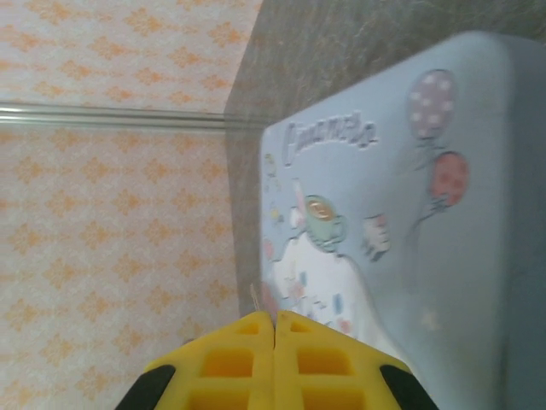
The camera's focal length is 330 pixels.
Input: Determine the distance from the surface at (83, 172) to the surface at (409, 32).
Options: 71.1 cm | 141.4 cm | 560.3 cm | 281.5 cm
Output: 71.1 cm
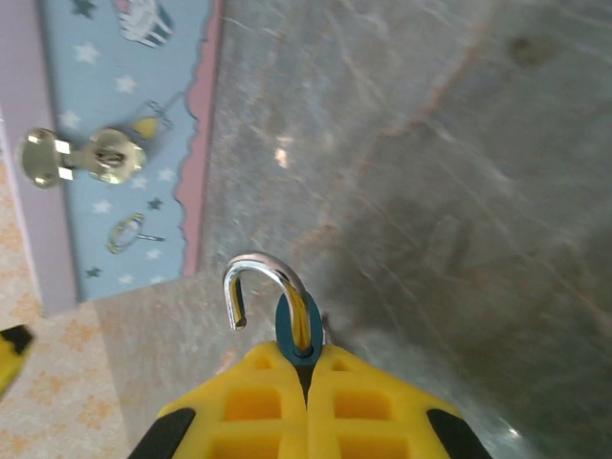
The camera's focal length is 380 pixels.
Input: Determine the distance from the surface at (488, 85) to the surface at (111, 251).
Options: 8.8 cm | 30.3 cm | 16.3 cm
Output: 16.3 cm
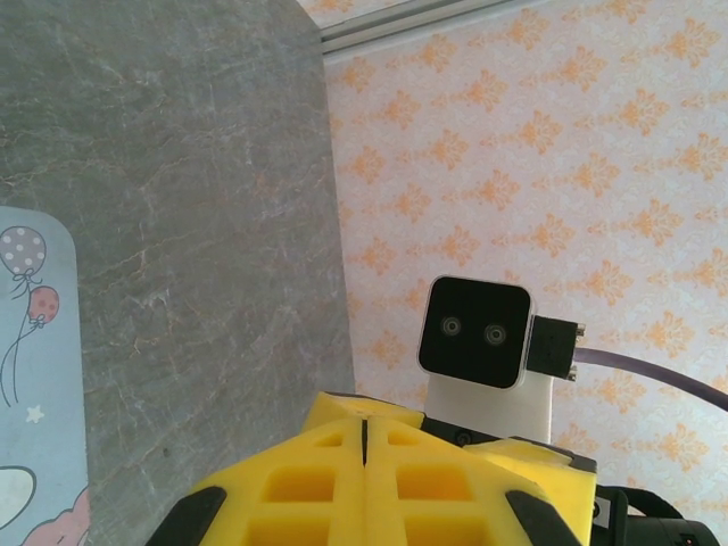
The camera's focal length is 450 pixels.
Input: Determine the distance from the surface at (36, 68) to the surface at (140, 435).
Options: 21.8 cm | 10.9 cm
Output: 21.8 cm
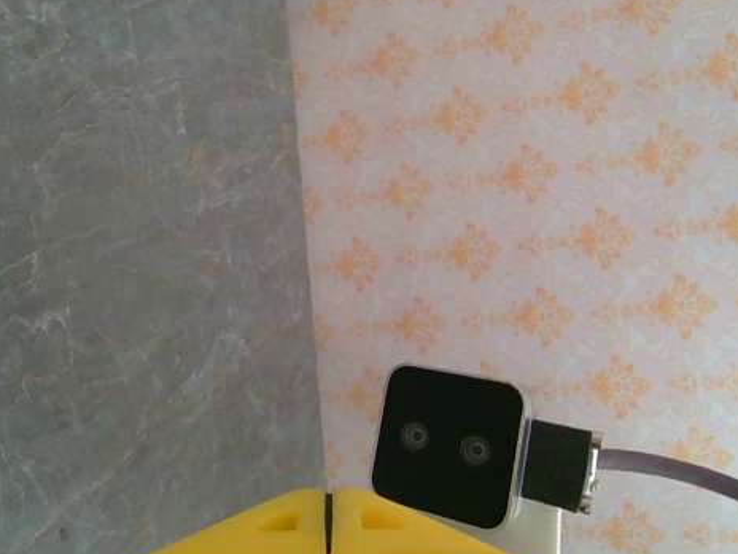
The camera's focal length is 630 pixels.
Input: Determine the distance from the surface at (678, 376) to the surface at (221, 441).
Options: 87.6 cm | 42.8 cm
Output: 42.8 cm
